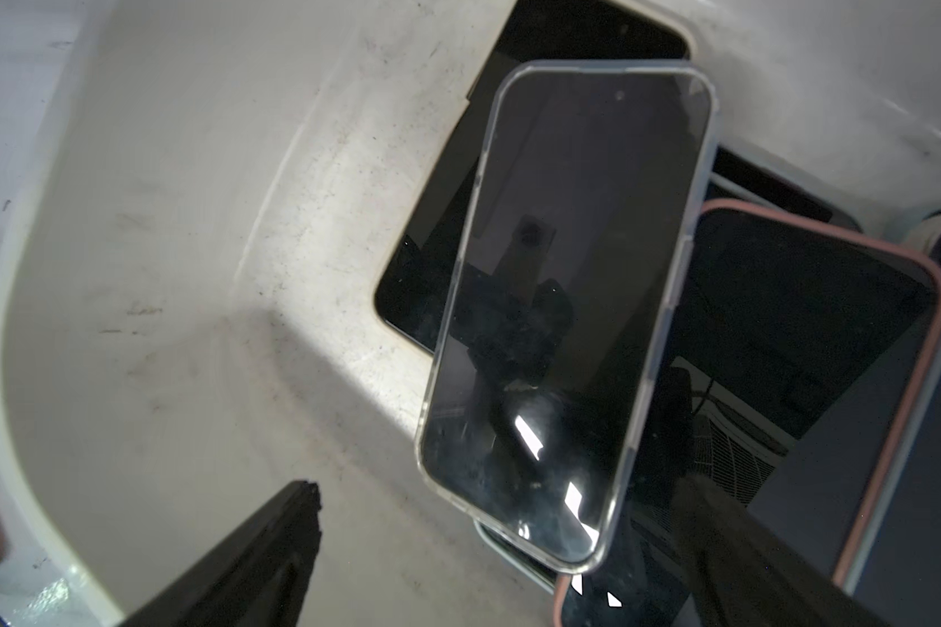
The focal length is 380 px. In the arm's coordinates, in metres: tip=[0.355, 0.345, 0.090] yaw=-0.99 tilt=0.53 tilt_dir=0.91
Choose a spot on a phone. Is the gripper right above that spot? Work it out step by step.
Phone: pixel (599, 147)
Going straight down, the gripper lands at: (519, 438)
Offset right in the picture ≈ 0.029 m
Offset up in the picture ≈ 0.101 m
Picture right, in the arm's axes = (cos(yaw), sin(yaw)) = (cos(-0.99), sin(-0.99)) = (0.549, -0.836)
Picture up, in the arm's axes = (-sin(yaw), cos(yaw)) = (0.836, 0.549)
Move = offset right × picture right + offset up × picture up = 0.029 × (0.549, -0.836) + 0.101 × (0.836, 0.549) = (0.100, 0.031) m
New position = tip + move = (0.355, 0.345) + (0.100, 0.031) = (0.455, 0.376) m
Length of the move = √(0.100² + 0.031²) = 0.105 m
Lined up (within 0.02 m)? 0.105 ≥ 0.02, so no
